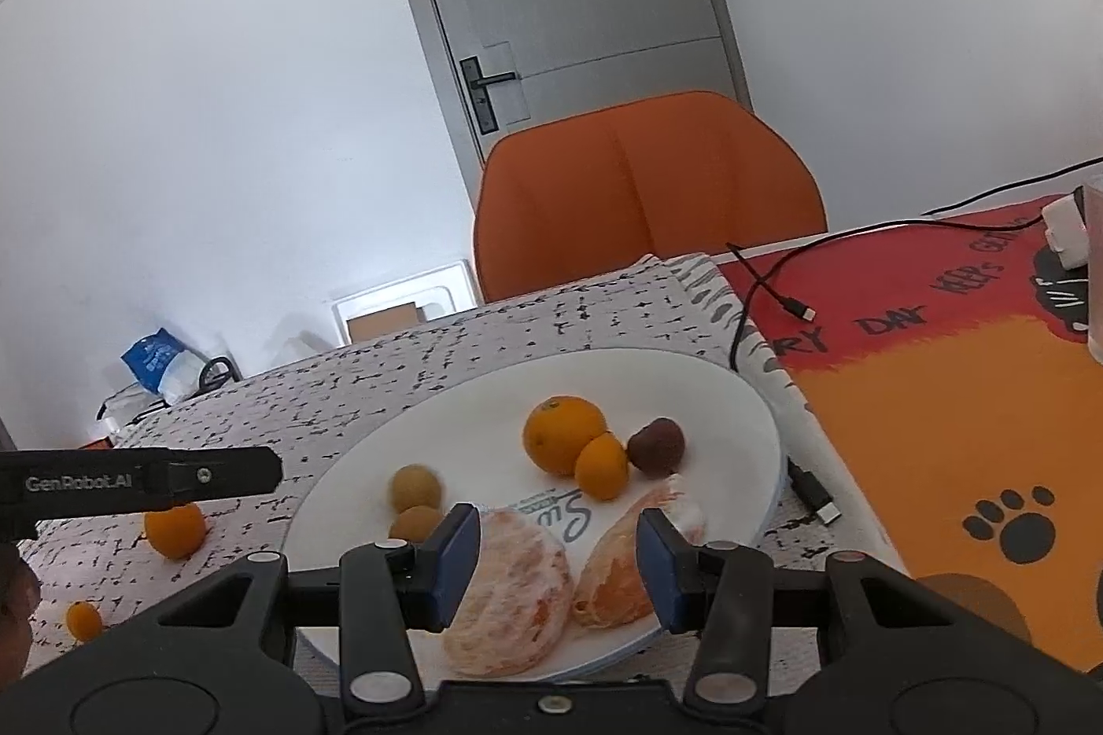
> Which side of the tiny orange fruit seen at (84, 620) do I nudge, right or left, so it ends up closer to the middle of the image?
left
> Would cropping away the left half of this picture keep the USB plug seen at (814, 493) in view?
yes
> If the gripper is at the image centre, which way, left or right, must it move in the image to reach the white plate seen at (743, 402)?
right
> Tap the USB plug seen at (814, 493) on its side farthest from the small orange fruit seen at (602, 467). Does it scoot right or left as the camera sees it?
left
